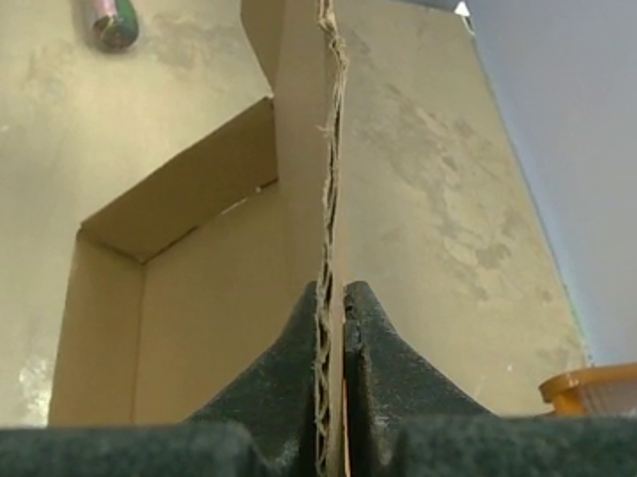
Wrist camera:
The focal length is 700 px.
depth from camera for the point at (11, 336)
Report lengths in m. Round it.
0.53 m
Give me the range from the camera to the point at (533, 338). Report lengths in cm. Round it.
69 cm
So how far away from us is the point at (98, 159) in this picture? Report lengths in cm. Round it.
64 cm
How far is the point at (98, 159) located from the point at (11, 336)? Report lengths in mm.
184 mm
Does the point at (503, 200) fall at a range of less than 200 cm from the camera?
yes
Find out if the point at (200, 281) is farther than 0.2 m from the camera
yes
